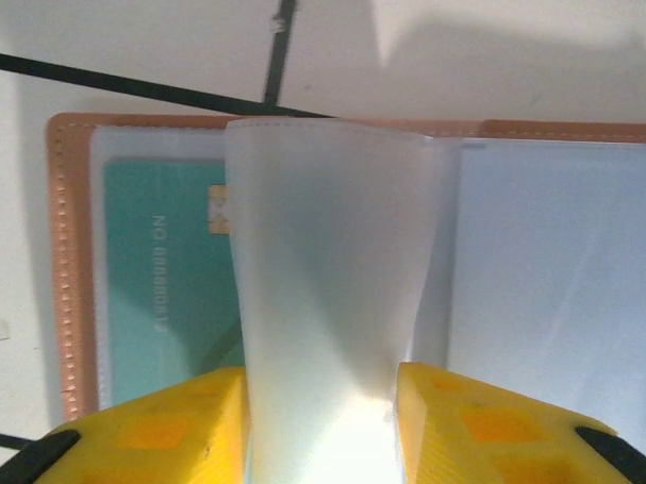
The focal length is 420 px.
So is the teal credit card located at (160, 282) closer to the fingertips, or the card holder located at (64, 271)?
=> teal credit card
